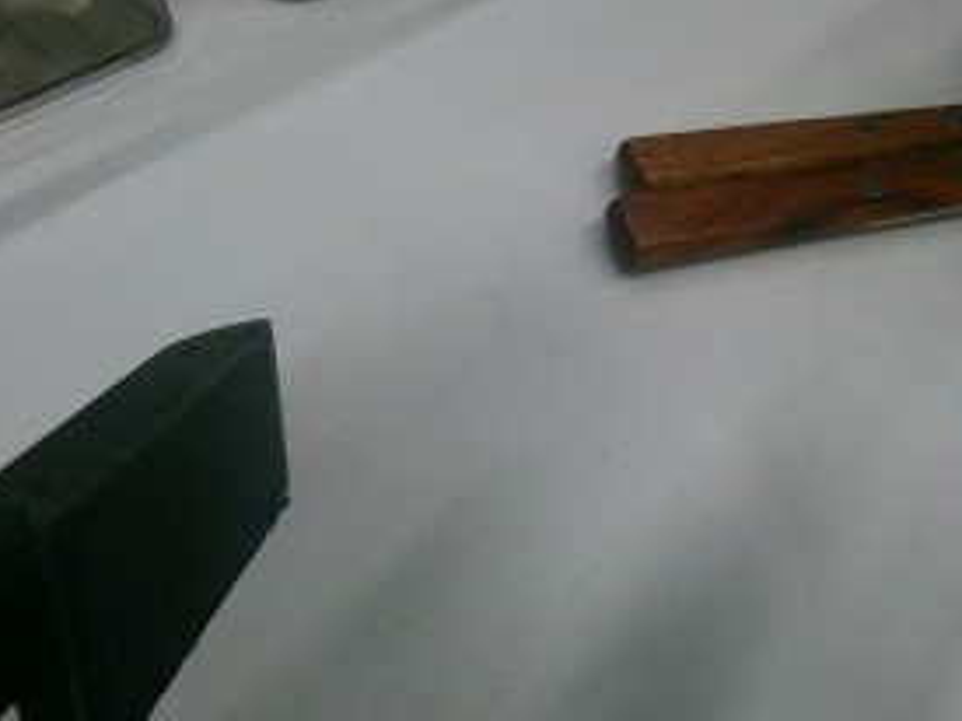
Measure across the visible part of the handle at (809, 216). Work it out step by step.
Real size: about 1.5 cm
Edges: (804, 177), (812, 240)
Size in pixels = sqrt((812 - 804)^2 + (240 - 177)^2) = 64 px
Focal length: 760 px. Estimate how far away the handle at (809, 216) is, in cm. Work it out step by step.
Depth = focal length * real size / size in pixels = 760 * 1.5 / 64 = 17.8 cm
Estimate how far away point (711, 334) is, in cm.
15.7
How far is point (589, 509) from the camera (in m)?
0.13
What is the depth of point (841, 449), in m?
0.14
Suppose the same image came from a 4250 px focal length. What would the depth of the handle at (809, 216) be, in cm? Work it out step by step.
Depth = focal length * real size / size in pixels = 4250 * 1.5 / 64 = 99.6 cm
